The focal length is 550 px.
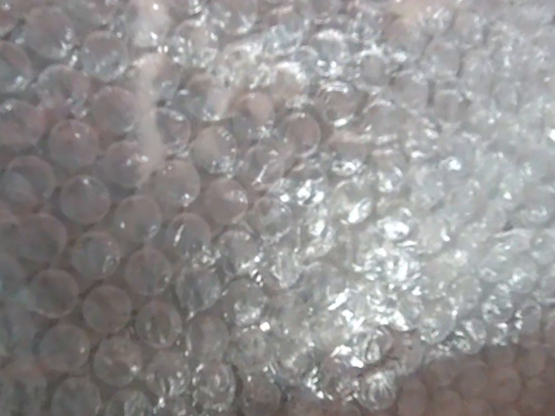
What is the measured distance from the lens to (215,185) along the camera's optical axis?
4.89 inches

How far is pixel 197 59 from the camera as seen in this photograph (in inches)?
4.82

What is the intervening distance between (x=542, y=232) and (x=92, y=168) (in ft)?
0.392

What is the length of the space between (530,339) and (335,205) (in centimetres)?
6.9

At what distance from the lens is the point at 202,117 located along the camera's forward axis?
4.83 inches

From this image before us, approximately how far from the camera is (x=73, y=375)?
0.114m

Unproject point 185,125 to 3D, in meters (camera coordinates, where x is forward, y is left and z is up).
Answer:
(0.121, 0.021, 0.017)

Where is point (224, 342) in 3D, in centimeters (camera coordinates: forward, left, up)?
(12.5, 1.3, -2.9)

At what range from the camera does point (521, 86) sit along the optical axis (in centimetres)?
15.2

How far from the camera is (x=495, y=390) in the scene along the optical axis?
15.1 centimetres

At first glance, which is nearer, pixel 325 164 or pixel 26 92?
pixel 26 92

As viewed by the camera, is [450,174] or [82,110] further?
[450,174]

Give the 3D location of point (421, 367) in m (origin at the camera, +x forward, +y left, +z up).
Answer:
(0.144, -0.037, -0.039)

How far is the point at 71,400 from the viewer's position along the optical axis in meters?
0.114

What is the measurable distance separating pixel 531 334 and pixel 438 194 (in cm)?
4.7

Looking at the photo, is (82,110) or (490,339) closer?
(82,110)

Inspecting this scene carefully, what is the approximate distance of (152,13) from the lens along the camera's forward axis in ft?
0.391

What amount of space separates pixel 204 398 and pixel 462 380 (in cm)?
7.0

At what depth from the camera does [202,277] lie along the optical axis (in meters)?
0.123

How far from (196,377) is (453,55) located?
9.9 cm

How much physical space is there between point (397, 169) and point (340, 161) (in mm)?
16
